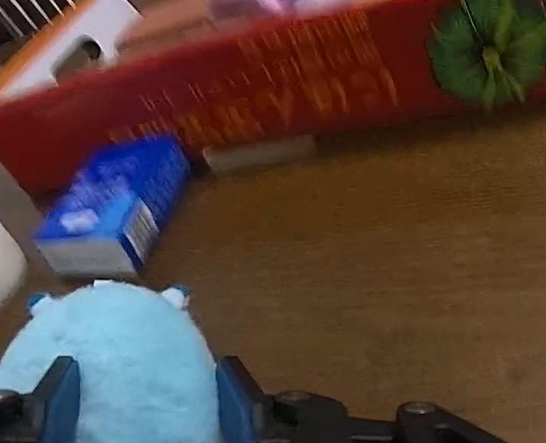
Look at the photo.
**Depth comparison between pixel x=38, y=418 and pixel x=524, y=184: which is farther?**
pixel x=524, y=184

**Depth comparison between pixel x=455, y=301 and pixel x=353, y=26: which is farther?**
pixel x=353, y=26

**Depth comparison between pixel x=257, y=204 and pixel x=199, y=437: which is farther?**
pixel x=257, y=204

